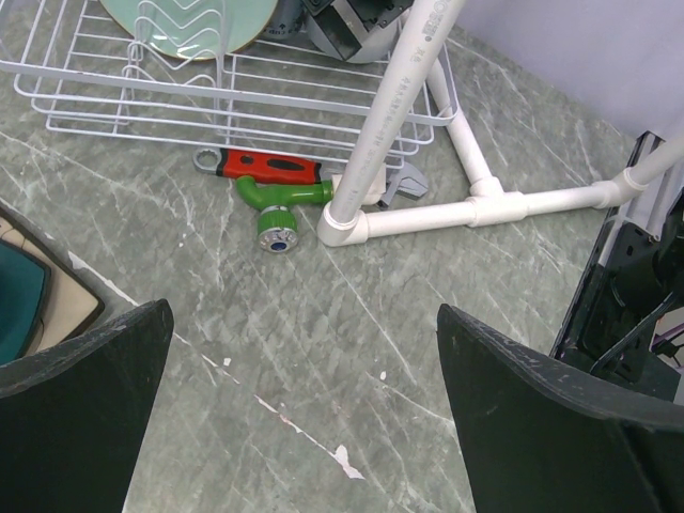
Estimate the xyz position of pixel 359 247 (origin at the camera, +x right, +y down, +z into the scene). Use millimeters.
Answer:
(18, -9, 483)

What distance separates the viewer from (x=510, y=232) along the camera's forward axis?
21.29 inches

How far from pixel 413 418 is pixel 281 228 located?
0.21 m

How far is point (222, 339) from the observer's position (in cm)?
40.6

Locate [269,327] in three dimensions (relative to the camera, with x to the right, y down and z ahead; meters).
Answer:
(-0.067, 0.065, 0.422)

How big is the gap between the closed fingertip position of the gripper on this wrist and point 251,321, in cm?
28.3

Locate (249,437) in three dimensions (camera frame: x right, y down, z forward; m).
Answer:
(-0.077, 0.150, 0.377)

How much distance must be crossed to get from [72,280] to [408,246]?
323mm

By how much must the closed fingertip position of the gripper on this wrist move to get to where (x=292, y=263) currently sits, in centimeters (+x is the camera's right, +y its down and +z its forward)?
(-3.7, -1.1, 30.7)

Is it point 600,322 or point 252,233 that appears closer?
point 252,233

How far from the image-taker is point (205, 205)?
460mm

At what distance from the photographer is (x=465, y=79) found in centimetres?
64.3

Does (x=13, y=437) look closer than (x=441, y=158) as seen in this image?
Yes

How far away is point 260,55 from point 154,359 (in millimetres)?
519

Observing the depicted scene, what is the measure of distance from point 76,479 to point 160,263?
0.35m

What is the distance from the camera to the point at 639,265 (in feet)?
1.63

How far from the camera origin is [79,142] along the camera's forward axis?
0.46 metres

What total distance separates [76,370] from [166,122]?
1.402ft

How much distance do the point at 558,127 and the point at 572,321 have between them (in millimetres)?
286

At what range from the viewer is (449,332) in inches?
5.43

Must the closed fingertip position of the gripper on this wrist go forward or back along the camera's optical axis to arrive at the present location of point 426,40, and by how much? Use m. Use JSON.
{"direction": "forward", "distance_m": 0.115}

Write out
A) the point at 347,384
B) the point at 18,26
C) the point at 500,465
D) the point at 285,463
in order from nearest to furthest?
the point at 500,465 < the point at 285,463 < the point at 347,384 < the point at 18,26

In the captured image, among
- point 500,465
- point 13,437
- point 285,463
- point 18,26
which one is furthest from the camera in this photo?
point 18,26

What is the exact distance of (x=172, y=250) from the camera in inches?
16.96

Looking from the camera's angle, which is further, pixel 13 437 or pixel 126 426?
pixel 126 426

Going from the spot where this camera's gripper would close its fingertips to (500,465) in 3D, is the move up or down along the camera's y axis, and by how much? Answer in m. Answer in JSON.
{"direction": "down", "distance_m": 0.026}

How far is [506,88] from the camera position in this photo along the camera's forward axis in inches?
25.82
